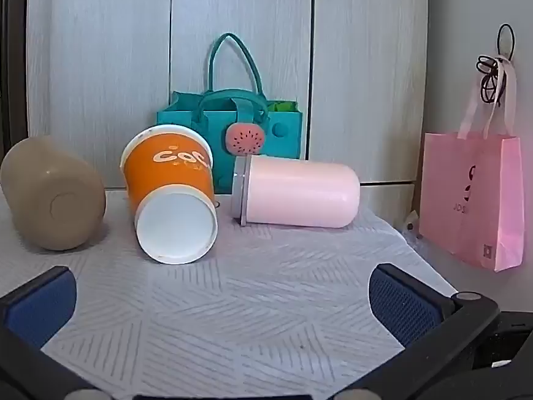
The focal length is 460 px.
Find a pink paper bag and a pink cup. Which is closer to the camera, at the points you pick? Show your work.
Pink paper bag: at (472, 208), depth ≈ 83.8 cm
Pink cup: at (278, 191), depth ≈ 39.6 cm
Compare the depths: 39.6 < 83.8
Answer: pink cup
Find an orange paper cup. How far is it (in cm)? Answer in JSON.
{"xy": [165, 163], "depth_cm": 35.8}
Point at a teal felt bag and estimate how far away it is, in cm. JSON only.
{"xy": [213, 111], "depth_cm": 90.7}
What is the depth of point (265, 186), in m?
0.396
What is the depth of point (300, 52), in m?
1.095
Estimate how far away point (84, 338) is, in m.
0.230
